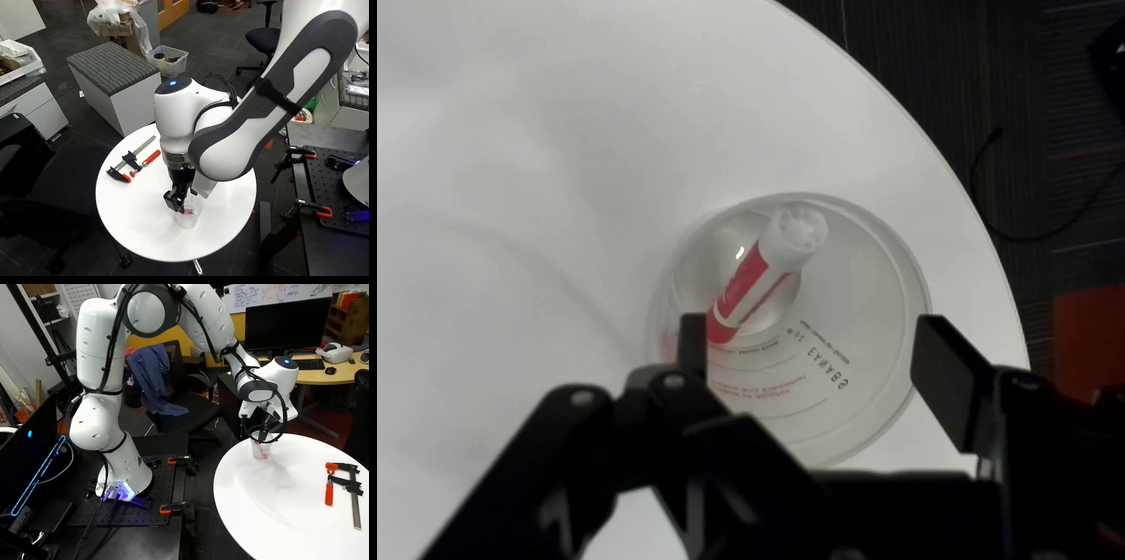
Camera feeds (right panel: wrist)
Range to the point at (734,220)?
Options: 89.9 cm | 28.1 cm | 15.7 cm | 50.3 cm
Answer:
28.1 cm
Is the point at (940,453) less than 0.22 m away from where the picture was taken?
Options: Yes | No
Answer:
No
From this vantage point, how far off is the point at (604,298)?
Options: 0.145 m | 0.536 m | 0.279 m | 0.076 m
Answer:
0.279 m
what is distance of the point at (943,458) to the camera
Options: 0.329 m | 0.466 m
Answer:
0.329 m
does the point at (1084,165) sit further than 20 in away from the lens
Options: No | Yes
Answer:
Yes
